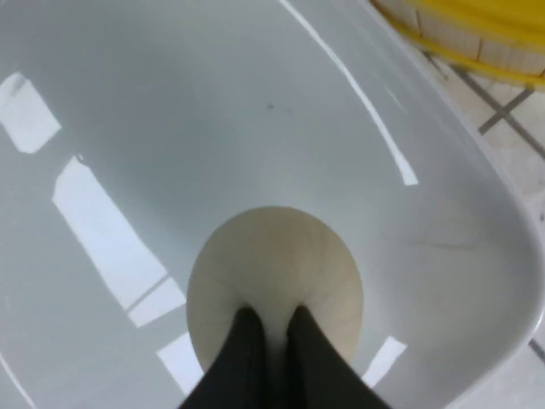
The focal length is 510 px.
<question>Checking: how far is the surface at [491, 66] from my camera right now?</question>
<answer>~158 mm</answer>
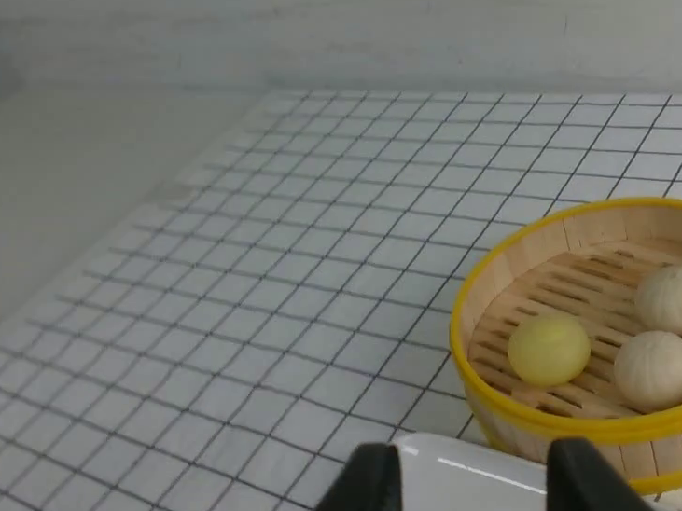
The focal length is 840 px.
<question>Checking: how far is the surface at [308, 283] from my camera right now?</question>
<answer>~802 mm</answer>
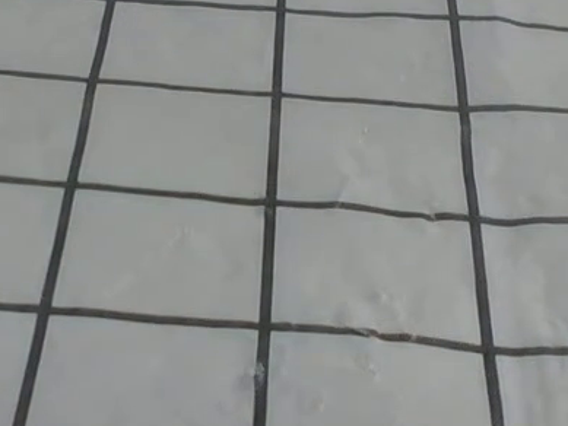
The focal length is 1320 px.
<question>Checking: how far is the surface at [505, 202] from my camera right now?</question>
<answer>~328 mm</answer>
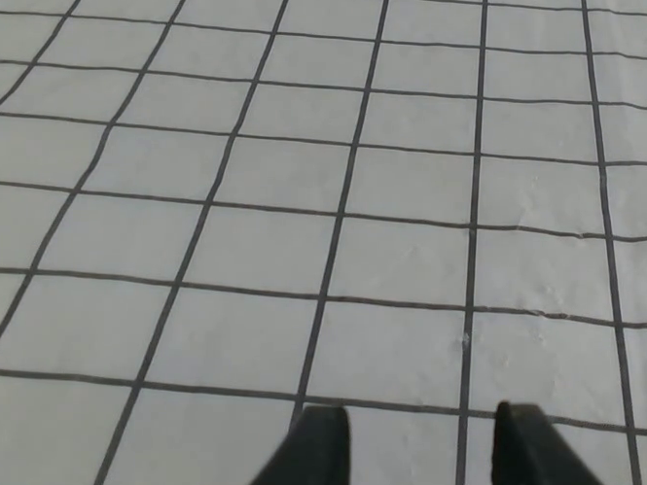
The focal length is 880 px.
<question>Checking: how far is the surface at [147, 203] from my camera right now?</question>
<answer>~326 mm</answer>
